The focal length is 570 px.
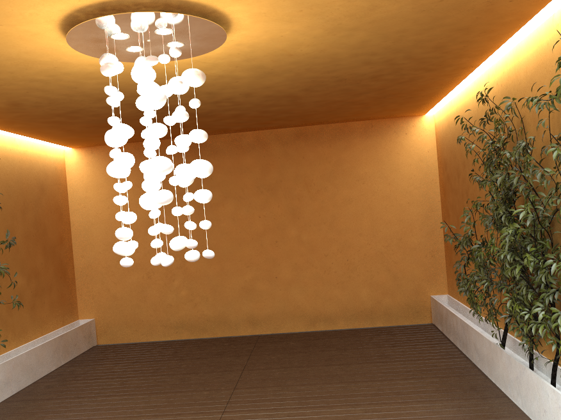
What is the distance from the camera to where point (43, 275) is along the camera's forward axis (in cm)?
757

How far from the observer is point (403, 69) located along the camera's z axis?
5.32 m

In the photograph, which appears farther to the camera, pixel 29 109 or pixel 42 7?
pixel 29 109

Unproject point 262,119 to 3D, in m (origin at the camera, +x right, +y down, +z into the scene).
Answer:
(-0.24, -1.18, 7.39)

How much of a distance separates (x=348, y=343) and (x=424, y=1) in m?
4.80

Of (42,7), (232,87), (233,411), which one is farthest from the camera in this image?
(232,87)

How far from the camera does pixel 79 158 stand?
8547mm

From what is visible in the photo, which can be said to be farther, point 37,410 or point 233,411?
point 37,410

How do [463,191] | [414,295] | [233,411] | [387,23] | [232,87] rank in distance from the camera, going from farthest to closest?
[414,295]
[463,191]
[232,87]
[233,411]
[387,23]

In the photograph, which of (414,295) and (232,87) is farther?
(414,295)

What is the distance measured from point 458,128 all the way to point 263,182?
2859mm

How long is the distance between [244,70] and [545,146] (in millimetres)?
2438

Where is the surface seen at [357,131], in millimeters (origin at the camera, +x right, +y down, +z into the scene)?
(1117, -1139, 8269)

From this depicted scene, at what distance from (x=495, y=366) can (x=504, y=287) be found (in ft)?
2.87

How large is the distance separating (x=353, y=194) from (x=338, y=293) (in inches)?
57.9

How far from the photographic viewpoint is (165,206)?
27.7 ft

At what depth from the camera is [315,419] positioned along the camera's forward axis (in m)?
4.73

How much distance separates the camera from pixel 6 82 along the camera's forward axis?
4.59 m

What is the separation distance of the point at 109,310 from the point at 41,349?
170 centimetres

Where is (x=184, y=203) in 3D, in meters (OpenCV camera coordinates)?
(-1.43, -0.09, 8.43)

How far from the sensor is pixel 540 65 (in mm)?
4349

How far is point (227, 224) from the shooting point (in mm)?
8391

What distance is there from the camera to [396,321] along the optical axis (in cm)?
822
